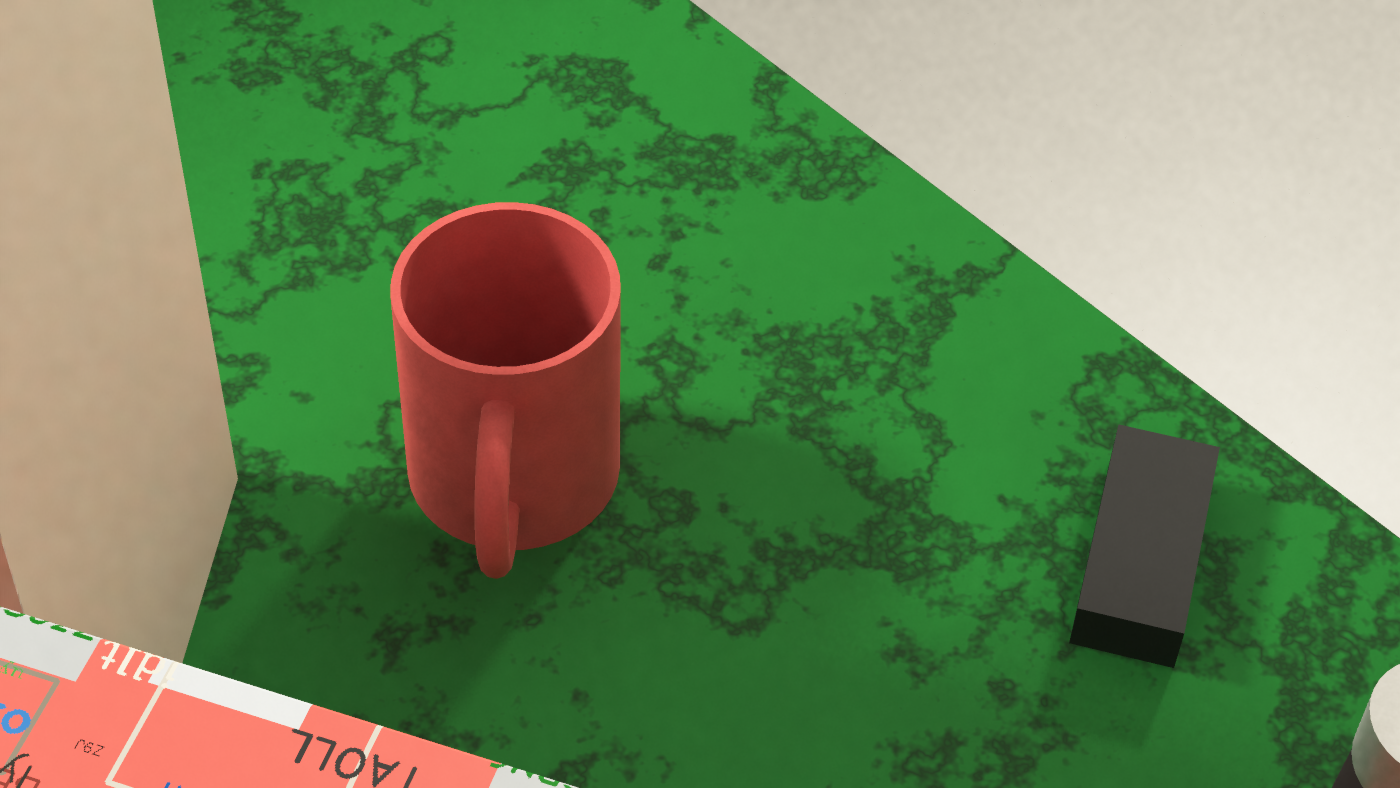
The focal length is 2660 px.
the depth at the spot at pixel 202,228? (in centimetres) Roughly is fine.
Answer:
roughly 93 cm
What's the distance to the spot at pixel 554,762 from the camera position? (in centimetres) Roughly is fine.
Answer:
roughly 79 cm
From the camera, how far is the mug at 512,415? (in centimetres) Roughly is fine.
Answer:
roughly 78 cm
